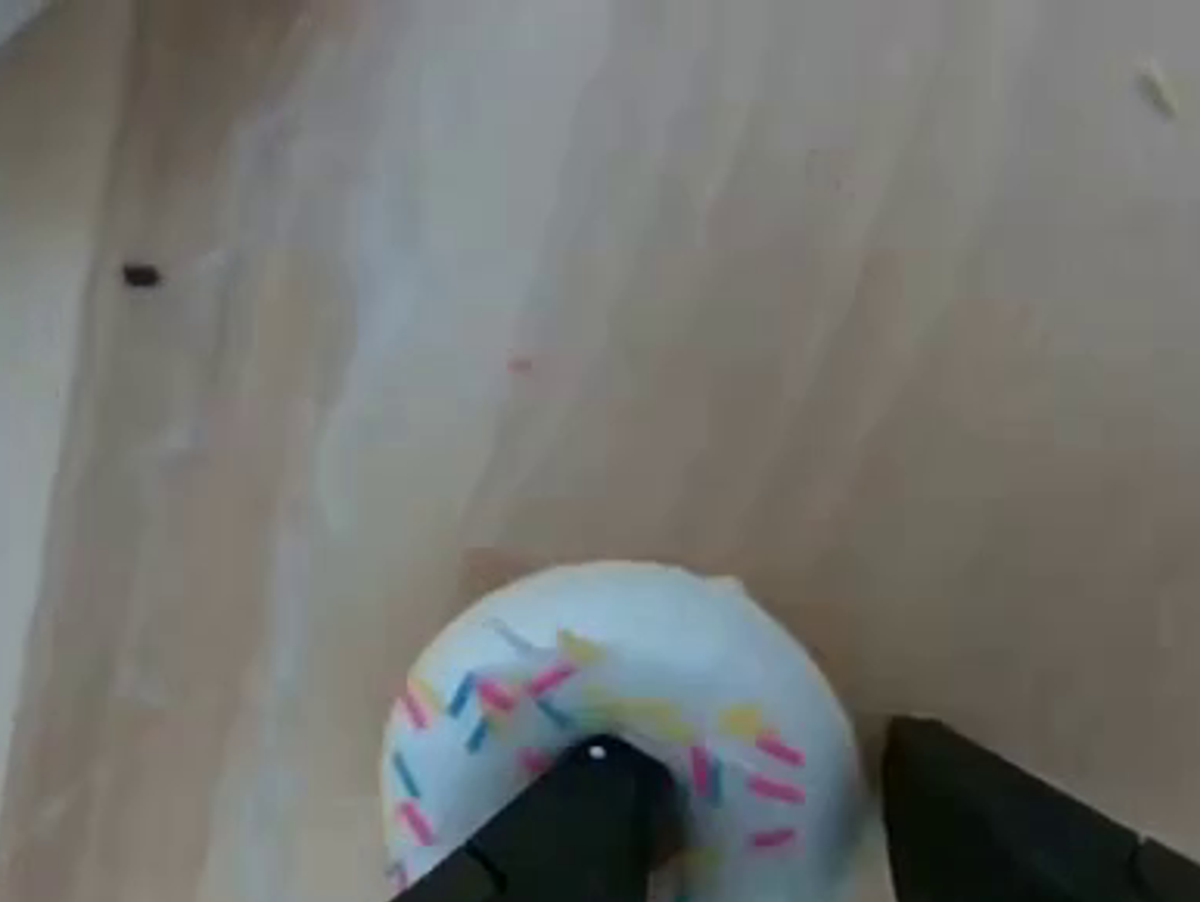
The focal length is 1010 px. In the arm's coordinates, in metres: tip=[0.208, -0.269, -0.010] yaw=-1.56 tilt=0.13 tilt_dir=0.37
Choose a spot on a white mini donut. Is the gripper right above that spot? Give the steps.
White mini donut: at (766, 710)
Spot straight below the gripper: (756, 745)
Offset right in the image ≈ 0.001 m
Offset up in the image ≈ 0.007 m
Image right, in the arm's axes = (cos(yaw), sin(yaw)) = (cos(-1.56), sin(-1.56)) = (0.011, -1.000)
Image up, in the arm's axes = (-sin(yaw), cos(yaw)) = (1.000, 0.011)
Move = offset right * image right + offset up * image up = 0.001 * (0.011, -1.000) + 0.007 * (1.000, 0.011) = (0.007, -0.001) m
Target = tip + move = (0.208, -0.269) + (0.007, -0.001) = (0.215, -0.270) m
Length of the move = sqrt(0.007^2 + (-0.001)^2) = 0.007 m
Lined up (within 0.02 m)? 0.007 < 0.02, so yes
